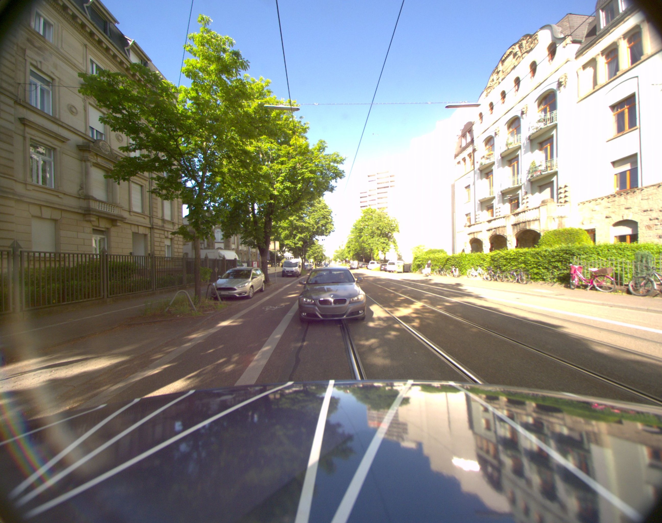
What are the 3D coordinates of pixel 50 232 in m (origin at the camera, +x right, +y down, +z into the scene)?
(-15.06, -1.69, 12.45)

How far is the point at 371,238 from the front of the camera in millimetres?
48215

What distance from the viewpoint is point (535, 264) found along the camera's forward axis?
501 inches

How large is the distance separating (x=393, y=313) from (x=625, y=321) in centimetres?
598

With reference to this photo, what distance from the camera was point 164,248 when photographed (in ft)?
67.8

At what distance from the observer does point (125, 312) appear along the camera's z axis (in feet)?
27.1

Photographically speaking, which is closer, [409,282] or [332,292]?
[332,292]

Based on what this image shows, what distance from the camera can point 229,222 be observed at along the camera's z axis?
15.7m

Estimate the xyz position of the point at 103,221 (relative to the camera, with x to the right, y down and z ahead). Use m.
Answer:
(-14.87, -2.74, 15.09)

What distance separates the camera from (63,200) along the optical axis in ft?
42.4

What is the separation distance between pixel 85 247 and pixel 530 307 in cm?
2260

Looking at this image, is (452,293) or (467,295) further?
(452,293)

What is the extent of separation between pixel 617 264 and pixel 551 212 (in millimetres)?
6722

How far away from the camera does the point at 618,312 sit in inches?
282

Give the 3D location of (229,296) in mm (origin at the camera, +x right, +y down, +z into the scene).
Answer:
(-4527, 1442, 10267)

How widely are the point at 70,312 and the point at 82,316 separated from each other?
50cm

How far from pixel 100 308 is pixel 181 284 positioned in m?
5.35

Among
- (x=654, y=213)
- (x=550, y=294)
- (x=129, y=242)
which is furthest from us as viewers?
(x=129, y=242)

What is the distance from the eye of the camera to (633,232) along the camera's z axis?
524 inches

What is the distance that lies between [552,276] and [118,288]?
20.4m

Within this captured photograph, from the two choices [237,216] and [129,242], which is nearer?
[237,216]

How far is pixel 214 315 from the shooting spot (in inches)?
307

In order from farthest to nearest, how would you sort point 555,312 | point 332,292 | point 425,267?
point 425,267
point 555,312
point 332,292
